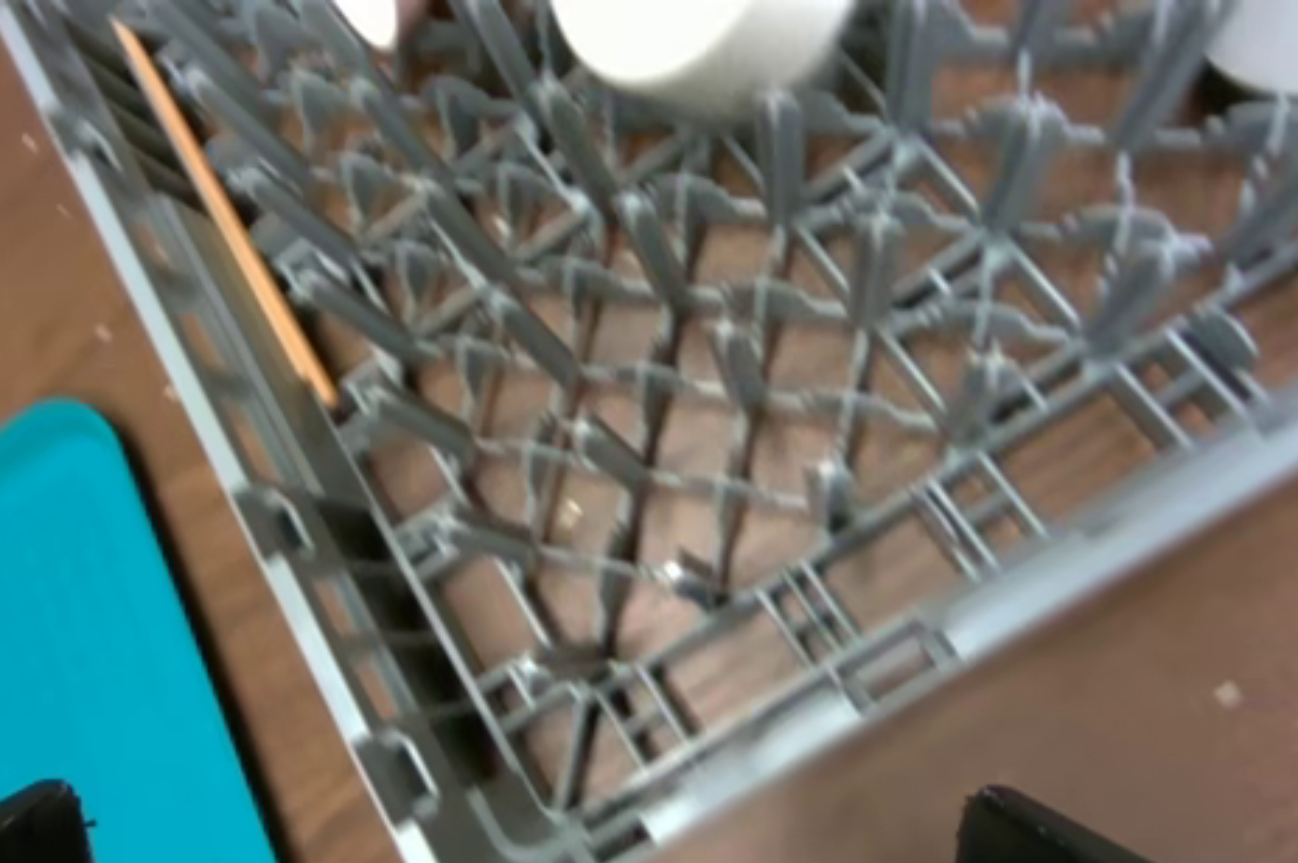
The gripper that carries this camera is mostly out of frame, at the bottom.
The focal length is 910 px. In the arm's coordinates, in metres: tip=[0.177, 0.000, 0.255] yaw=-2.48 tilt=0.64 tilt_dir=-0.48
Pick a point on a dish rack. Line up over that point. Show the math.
Dish rack: at (811, 376)
Spot straight below the gripper: (725, 689)
Error right in the image ≈ 0.035 m
Error up in the image ≈ 0.118 m
Image right, in the arm's axes = (cos(yaw), sin(yaw)) = (cos(-2.48), sin(-2.48)) = (-0.789, -0.614)
Image up, in the arm's axes = (-sin(yaw), cos(yaw)) = (0.614, -0.789)
Move = error right × image right + error up × image up = 0.035 × (-0.789, -0.614) + 0.118 × (0.614, -0.789) = (0.045, -0.115) m
Goal = tip + move = (0.177, 0.000) + (0.045, -0.115) = (0.222, -0.115) m
Distance to move = √(0.045² + (-0.115)²) = 0.123 m
Lined up before the move (within 0.02 m)? 0.123 ≥ 0.02, so no
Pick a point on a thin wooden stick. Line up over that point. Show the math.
Thin wooden stick: at (250, 261)
Spot straight below the gripper: (725, 689)
Error right in the image ≈ -0.206 m
Error up in the image ≈ 0.186 m
Image right, in the arm's axes = (cos(yaw), sin(yaw)) = (cos(-2.48), sin(-2.48)) = (-0.789, -0.614)
Image up, in the arm's axes = (-sin(yaw), cos(yaw)) = (0.614, -0.789)
Move = error right × image right + error up × image up = -0.206 × (-0.789, -0.614) + 0.186 × (0.614, -0.789) = (0.277, -0.020) m
Goal = tip + move = (0.177, 0.000) + (0.277, -0.020) = (0.454, -0.020) m
Distance to move = √(0.277² + (-0.020)²) = 0.278 m
Lined up before the move (within 0.02 m)? 0.278 ≥ 0.02, so no
